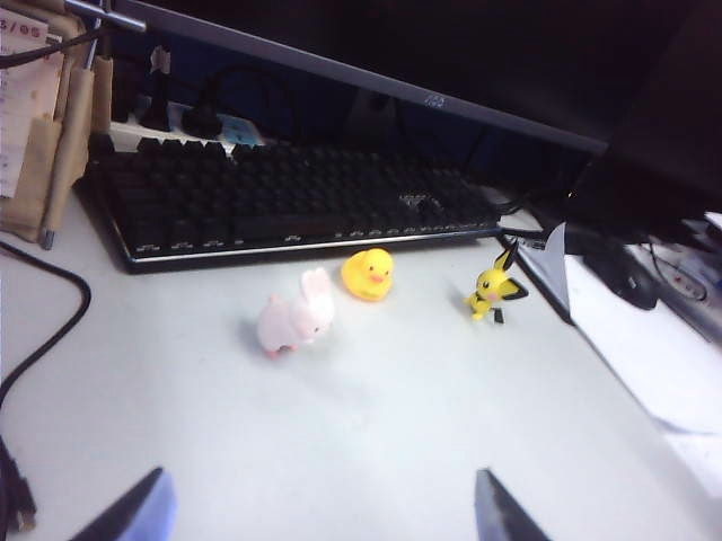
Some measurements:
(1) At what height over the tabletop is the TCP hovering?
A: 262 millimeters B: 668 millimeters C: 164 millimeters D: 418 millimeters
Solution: C
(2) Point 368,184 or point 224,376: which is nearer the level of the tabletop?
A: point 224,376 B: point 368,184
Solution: A
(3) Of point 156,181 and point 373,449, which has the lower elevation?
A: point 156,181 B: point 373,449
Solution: B
